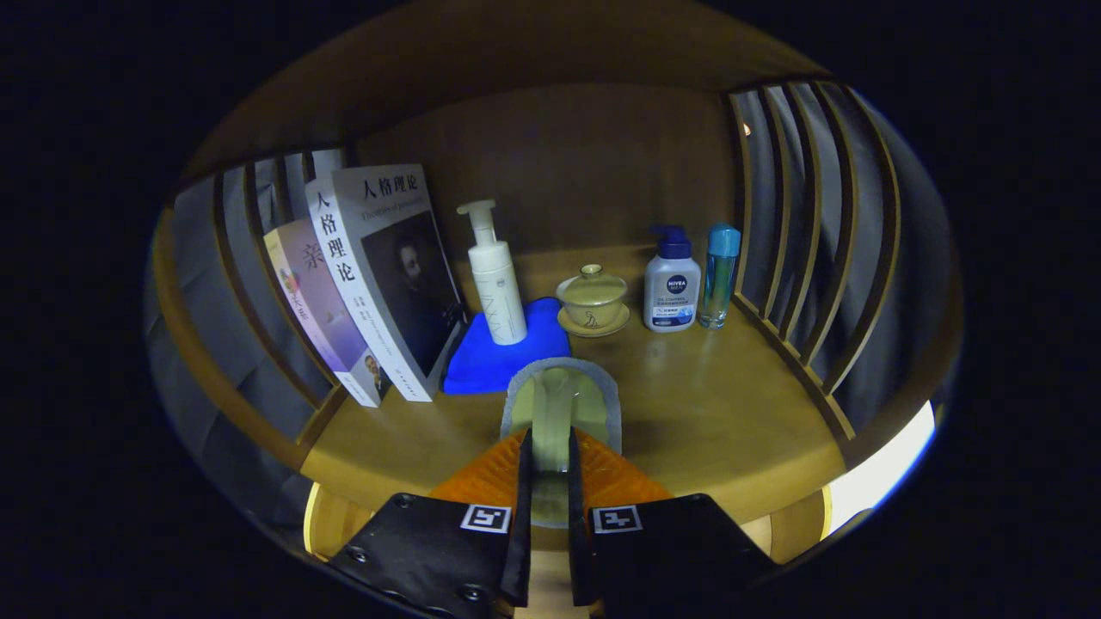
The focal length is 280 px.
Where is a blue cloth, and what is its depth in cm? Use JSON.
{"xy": [483, 366], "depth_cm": 27.8}
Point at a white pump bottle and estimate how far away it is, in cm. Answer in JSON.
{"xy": [491, 260], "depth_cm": 27.0}
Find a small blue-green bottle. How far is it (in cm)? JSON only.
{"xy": [724, 237], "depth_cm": 23.8}
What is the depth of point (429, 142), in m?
0.27
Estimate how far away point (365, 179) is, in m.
0.17
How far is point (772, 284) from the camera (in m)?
0.25
